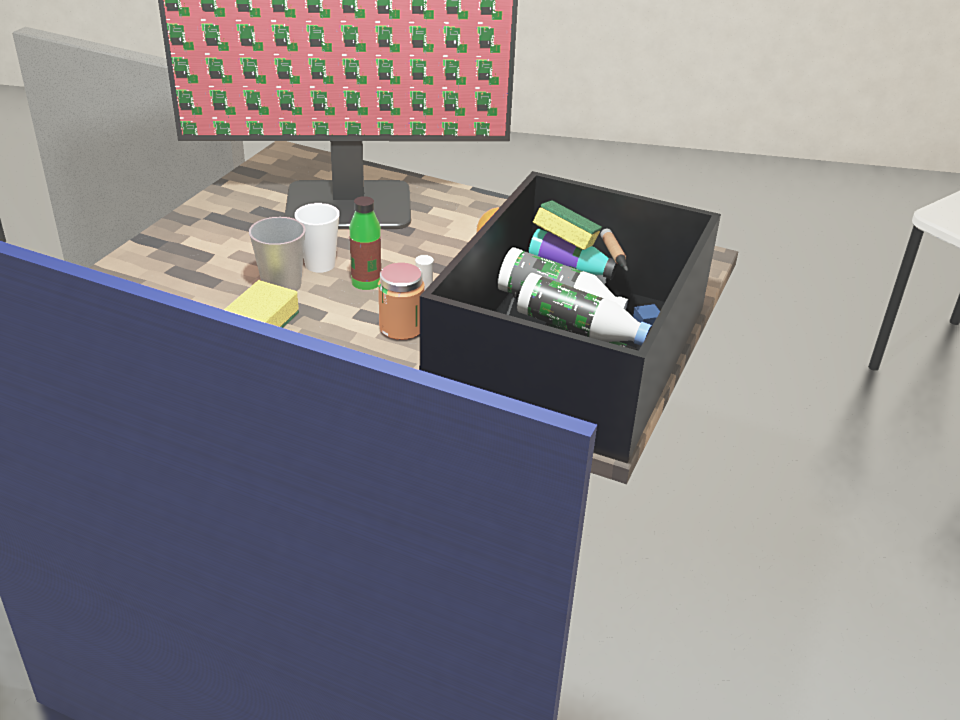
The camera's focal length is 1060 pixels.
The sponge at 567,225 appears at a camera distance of 5 ft.
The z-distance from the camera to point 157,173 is 9 ft.
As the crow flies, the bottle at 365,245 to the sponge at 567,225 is 1 ft.
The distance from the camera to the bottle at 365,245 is 5 ft.
